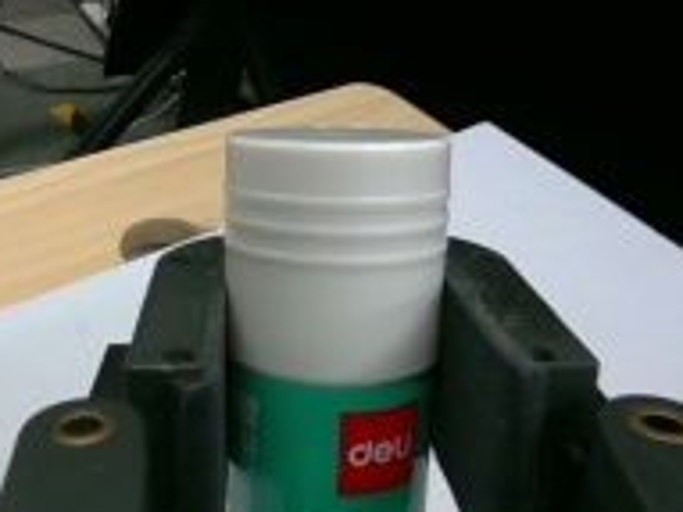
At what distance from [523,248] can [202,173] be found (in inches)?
7.10

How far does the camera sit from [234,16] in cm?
131.0

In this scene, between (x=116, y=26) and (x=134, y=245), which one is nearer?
(x=134, y=245)

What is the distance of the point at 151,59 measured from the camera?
1401 millimetres

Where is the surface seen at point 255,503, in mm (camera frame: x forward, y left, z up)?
(87, 10, -28)

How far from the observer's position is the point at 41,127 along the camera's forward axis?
5.114ft

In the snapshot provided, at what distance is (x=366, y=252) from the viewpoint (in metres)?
0.08

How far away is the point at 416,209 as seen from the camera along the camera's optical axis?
7.8 cm

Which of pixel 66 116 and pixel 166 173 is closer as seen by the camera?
pixel 166 173

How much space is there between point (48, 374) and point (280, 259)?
0.23 metres

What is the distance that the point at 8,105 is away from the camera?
1.58 metres

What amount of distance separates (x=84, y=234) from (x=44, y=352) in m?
0.10

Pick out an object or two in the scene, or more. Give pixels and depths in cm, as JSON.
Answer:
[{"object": "glue stick", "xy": [327, 392], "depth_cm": 8.2}]

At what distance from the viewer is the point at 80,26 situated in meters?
1.90

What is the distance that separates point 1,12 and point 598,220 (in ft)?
5.89

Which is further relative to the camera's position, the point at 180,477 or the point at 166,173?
the point at 166,173

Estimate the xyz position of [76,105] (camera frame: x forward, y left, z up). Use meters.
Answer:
(1.640, 0.578, 0.328)

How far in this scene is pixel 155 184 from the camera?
16.37 inches
